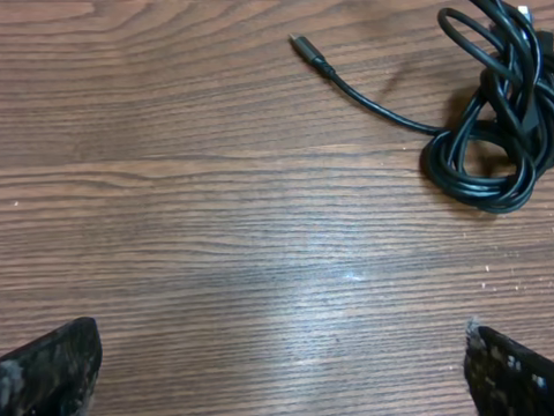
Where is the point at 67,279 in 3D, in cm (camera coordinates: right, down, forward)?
(-11.2, 3.8, 20.4)

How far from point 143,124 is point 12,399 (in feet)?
0.63

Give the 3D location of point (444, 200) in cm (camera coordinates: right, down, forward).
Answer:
(10.4, -0.5, 22.9)

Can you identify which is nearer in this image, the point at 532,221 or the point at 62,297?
the point at 62,297

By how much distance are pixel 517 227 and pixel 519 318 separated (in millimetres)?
55

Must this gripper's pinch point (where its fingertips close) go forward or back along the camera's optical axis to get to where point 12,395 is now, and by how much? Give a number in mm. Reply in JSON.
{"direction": "back", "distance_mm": 28}

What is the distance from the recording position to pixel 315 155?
0.23m

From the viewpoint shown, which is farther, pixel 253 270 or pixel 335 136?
pixel 335 136

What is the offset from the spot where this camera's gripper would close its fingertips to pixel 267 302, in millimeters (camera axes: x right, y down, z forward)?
(-7, 17, 110)

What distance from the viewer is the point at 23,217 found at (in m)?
0.21

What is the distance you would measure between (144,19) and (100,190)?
0.13m

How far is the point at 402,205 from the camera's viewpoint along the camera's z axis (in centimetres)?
22.6

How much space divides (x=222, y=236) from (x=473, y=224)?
152mm

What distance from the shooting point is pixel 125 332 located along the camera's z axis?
0.20 meters

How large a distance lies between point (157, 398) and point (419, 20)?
29.9 cm

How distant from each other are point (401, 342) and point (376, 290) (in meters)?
0.03

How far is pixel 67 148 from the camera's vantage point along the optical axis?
0.747ft

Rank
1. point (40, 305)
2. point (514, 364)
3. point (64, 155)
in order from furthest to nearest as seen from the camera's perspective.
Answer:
point (64, 155) > point (40, 305) > point (514, 364)

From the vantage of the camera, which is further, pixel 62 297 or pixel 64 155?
pixel 64 155

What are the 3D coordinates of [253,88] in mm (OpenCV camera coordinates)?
(-15, -79, 247)

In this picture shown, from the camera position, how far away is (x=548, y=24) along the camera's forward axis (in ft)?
0.92

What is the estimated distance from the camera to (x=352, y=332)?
202 millimetres

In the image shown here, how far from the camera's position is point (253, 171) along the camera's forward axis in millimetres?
229

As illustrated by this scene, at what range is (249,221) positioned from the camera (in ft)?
0.72

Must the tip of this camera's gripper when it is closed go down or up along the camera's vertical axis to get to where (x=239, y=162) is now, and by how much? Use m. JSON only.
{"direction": "up", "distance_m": 0.062}

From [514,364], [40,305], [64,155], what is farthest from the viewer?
[64,155]

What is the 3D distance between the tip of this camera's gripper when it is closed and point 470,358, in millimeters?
48
